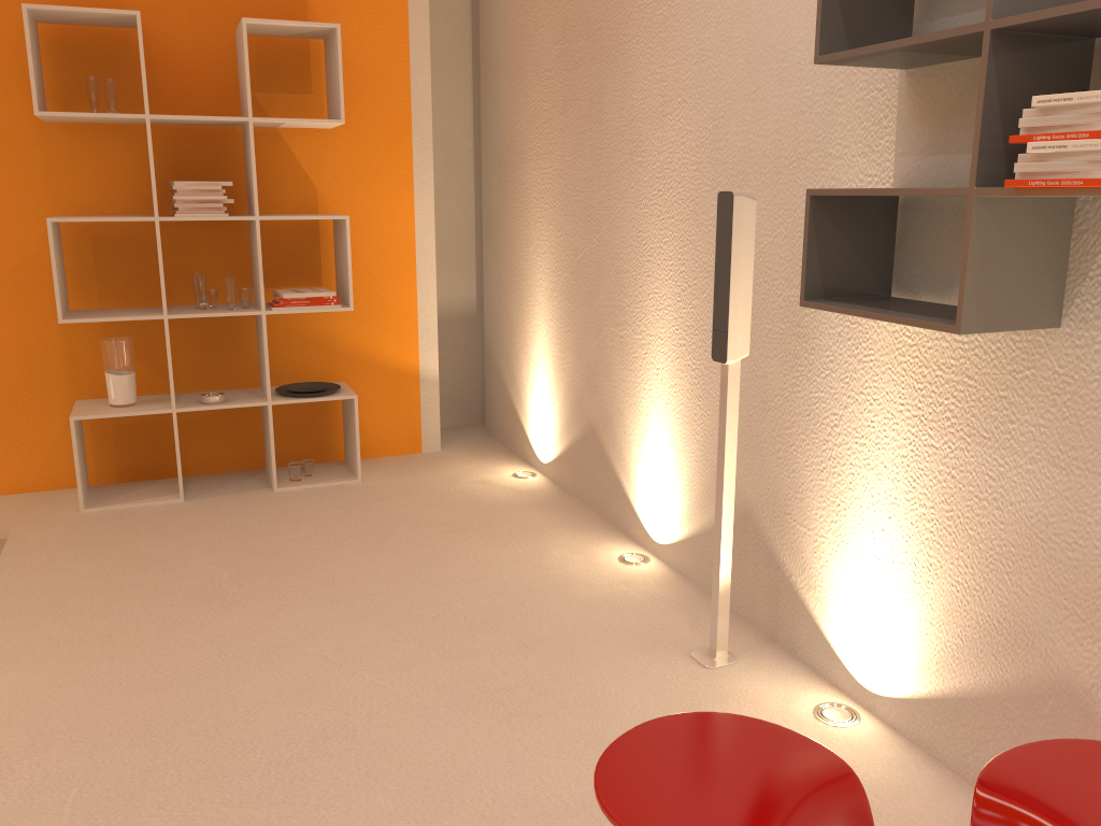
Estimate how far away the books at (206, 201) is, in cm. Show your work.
Edge pixels: (173, 202), (233, 201)
Actual span ≈ 25.5 cm
Apparent span = √((233 − 173)² + (202 − 201)²) = 60 px
Focal length ≈ 950 px
Distance from the camera = focal length × actual span / apparent span = 950 × 25.5 / 60 = 403.8 cm
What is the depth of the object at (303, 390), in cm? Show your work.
Edge pixels: (275, 389), (339, 389)
Actual span ≈ 29.5 cm
Apparent span = 339 − 275 = 64 px
Distance from the camera = focal length × actual span / apparent span = 950 × 29.5 / 64 = 437.9 cm
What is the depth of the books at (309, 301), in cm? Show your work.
Edge pixels: (273, 302), (338, 300)
Actual span ≈ 29.4 cm
Apparent span = √((338 − 273)² + (302 − 300)²) = 65 px
Distance from the camera = focal length × actual span / apparent span = 950 × 29.4 / 65 = 429.7 cm
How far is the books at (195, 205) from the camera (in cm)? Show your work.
Edge pixels: (172, 204), (225, 205)
Actual span ≈ 22.8 cm
Apparent span = √((225 − 172)² + (205 − 204)²) = 53 px
Distance from the camera = focal length × actual span / apparent span = 950 × 22.8 / 53 = 408.7 cm
